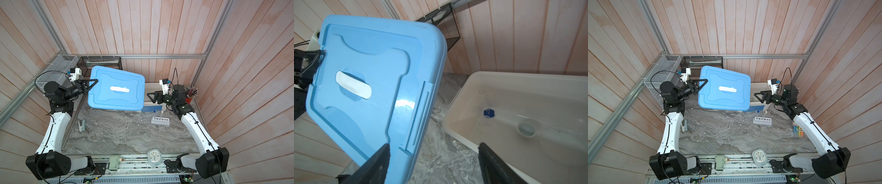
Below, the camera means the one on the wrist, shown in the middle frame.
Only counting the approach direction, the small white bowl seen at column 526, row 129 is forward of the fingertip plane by 16.9 cm.
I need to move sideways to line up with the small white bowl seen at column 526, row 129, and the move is 29.2 cm to the right.
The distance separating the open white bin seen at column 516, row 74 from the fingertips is 32.0 cm.
